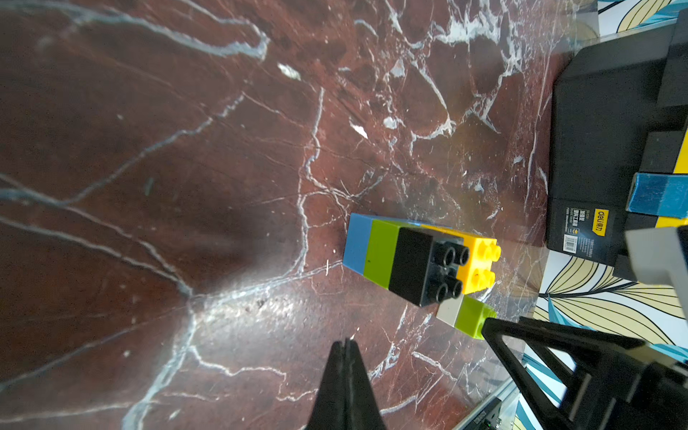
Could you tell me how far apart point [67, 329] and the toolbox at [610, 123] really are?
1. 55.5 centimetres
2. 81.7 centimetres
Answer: 1. 55.5 centimetres
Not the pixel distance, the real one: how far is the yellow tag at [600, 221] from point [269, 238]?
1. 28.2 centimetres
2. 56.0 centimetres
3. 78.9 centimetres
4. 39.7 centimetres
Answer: 2. 56.0 centimetres
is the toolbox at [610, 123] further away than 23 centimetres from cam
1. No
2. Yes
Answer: 2. Yes
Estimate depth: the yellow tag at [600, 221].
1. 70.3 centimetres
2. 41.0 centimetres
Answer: 2. 41.0 centimetres
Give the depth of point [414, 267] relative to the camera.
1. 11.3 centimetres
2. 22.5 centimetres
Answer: 1. 11.3 centimetres
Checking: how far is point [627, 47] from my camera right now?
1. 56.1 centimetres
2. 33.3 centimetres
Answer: 2. 33.3 centimetres
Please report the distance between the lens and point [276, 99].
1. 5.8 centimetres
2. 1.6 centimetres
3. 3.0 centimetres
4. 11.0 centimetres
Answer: 4. 11.0 centimetres
